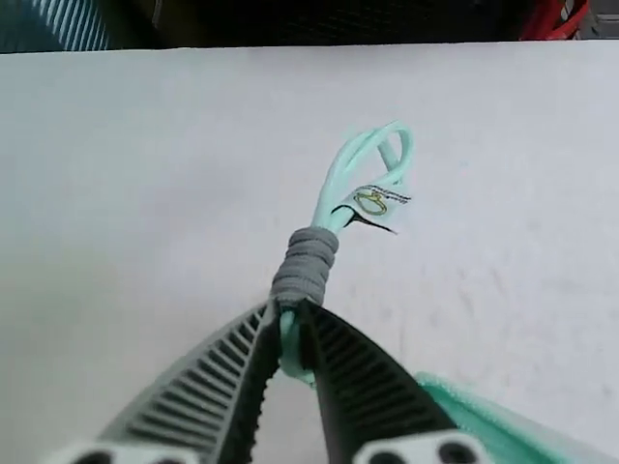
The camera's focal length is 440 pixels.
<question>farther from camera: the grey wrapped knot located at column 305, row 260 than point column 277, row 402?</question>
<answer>No.</answer>
